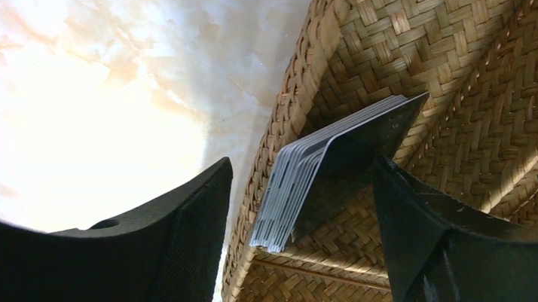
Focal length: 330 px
* **fingertips → the large woven compartmented tray seen at (x=475, y=21):** 10.0 cm
